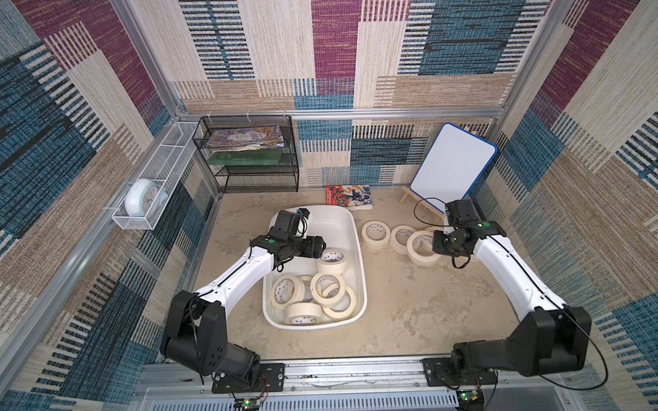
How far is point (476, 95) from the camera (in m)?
0.946
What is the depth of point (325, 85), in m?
0.902
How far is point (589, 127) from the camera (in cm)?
66.7
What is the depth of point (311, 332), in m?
0.825
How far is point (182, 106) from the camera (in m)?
0.945
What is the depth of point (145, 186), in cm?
64.8
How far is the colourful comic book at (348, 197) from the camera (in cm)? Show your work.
Physical span ≈ 21.1 cm
Edges: (325, 197), (372, 197)
Span in the image = 372 − 325 = 47 px
Focal length ≈ 260 px
Distance = focal length × physical span / span in the image = 260 × 21.1 / 47 = 116.7 cm
